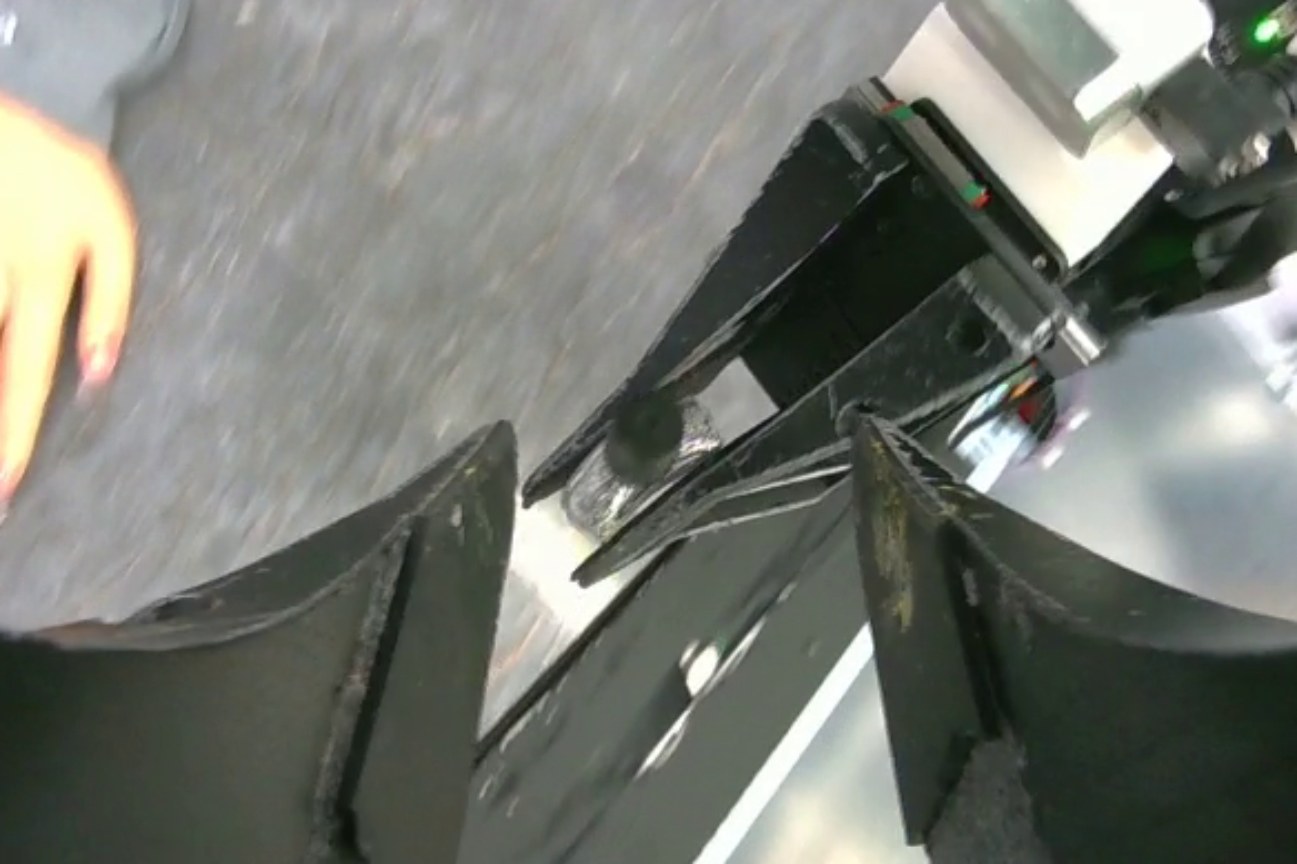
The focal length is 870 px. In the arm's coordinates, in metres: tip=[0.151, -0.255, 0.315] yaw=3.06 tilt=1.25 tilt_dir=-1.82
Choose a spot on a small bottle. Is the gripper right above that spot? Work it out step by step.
Small bottle: at (640, 438)
Spot straight below the gripper: (570, 491)
Gap right in the image ≈ 0.012 m
Gap up in the image ≈ 0.011 m
Image right, in the arm's axes = (cos(yaw), sin(yaw)) = (cos(3.06), sin(3.06)) = (-0.997, 0.082)
Image up, in the arm's axes = (-sin(yaw), cos(yaw)) = (-0.082, -0.997)
Move = gap right × image right + gap up × image up = 0.012 × (-0.997, 0.082) + 0.011 × (-0.082, -0.997) = (-0.013, -0.010) m
Goal = tip + move = (0.151, -0.255) + (-0.013, -0.010) = (0.138, -0.265) m
Length of the move = √((-0.013)² + (-0.010)²) = 0.016 m
Lined up (within 0.02 m)? 0.016 < 0.02, so yes
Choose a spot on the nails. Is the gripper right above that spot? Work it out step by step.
Nails: at (94, 367)
Spot straight below the gripper: (570, 491)
Gap right in the image ≈ -0.136 m
Gap up in the image ≈ 0.073 m
Image right, in the arm's axes = (cos(yaw), sin(yaw)) = (cos(3.06), sin(3.06)) = (-0.997, 0.082)
Image up, in the arm's axes = (-sin(yaw), cos(yaw)) = (-0.082, -0.997)
Move = gap right × image right + gap up × image up = -0.136 × (-0.997, 0.082) + 0.073 × (-0.082, -0.997) = (0.130, -0.084) m
Goal = tip + move = (0.151, -0.255) + (0.130, -0.084) = (0.281, -0.339) m
Length of the move = √(0.130² + (-0.084)²) = 0.155 m
Lined up (within 0.02 m)? 0.155 ≥ 0.02, so no
